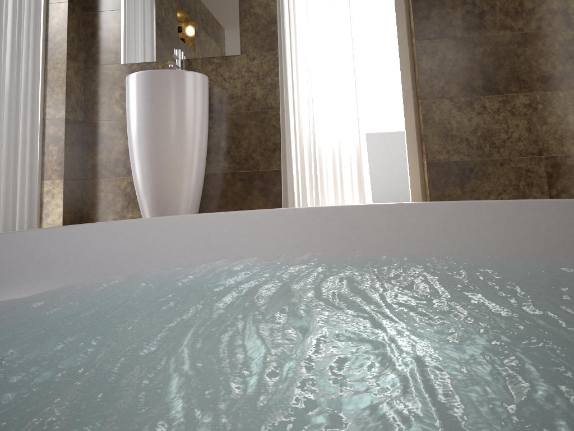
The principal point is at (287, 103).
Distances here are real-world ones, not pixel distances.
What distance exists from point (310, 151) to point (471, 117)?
94cm

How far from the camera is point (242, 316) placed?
2.53 ft

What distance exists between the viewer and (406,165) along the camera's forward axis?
5.27 metres

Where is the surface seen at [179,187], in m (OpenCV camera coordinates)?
(-0.56, 0.44, 2.54)

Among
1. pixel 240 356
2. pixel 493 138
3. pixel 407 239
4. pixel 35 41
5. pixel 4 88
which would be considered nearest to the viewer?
pixel 240 356

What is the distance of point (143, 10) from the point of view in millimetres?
3093

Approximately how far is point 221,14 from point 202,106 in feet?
2.22

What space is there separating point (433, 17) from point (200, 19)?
1422mm

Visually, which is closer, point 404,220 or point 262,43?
point 404,220

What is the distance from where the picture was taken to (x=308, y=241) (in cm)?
138

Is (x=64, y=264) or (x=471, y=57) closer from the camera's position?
(x=64, y=264)

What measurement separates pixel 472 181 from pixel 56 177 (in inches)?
93.1

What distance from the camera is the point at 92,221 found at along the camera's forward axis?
116 inches

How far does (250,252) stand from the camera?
133 cm

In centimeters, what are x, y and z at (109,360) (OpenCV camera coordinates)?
(-21, 30, 58)

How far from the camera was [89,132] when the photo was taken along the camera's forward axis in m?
3.02

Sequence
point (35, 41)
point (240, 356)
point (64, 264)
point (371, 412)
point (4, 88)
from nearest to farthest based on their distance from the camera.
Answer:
point (371, 412), point (240, 356), point (64, 264), point (4, 88), point (35, 41)

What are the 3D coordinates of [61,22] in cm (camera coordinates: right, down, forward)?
(-137, -49, 294)

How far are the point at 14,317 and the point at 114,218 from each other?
2.23 meters

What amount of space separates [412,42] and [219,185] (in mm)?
1454

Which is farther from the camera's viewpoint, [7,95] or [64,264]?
[7,95]

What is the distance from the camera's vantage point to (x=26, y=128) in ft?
7.91

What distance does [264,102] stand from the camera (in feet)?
9.57
